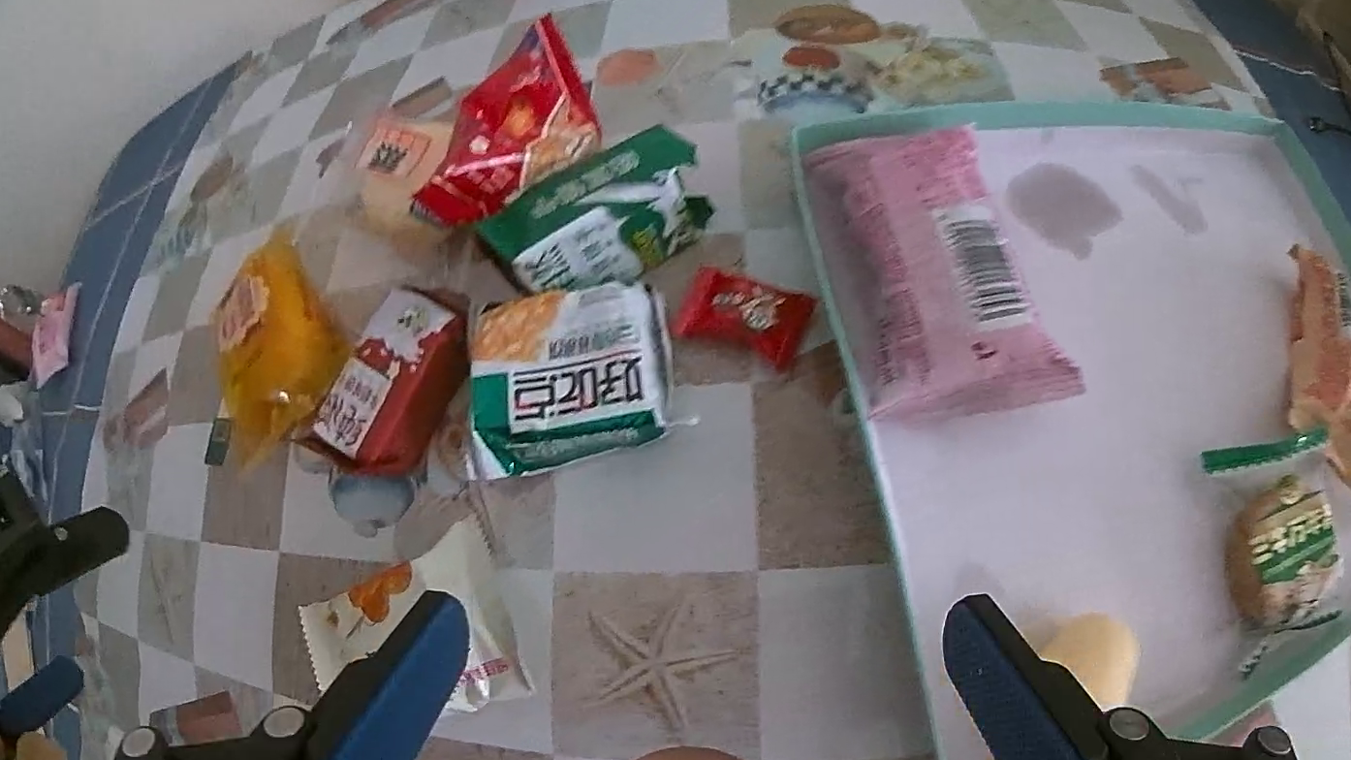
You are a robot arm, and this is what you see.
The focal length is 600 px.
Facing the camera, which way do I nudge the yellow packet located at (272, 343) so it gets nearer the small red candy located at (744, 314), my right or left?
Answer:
left
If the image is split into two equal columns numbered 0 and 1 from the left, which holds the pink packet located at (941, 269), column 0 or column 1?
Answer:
column 1
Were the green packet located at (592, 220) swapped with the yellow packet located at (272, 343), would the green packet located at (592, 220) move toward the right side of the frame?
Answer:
no
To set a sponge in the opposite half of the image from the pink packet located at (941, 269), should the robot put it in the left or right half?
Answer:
left
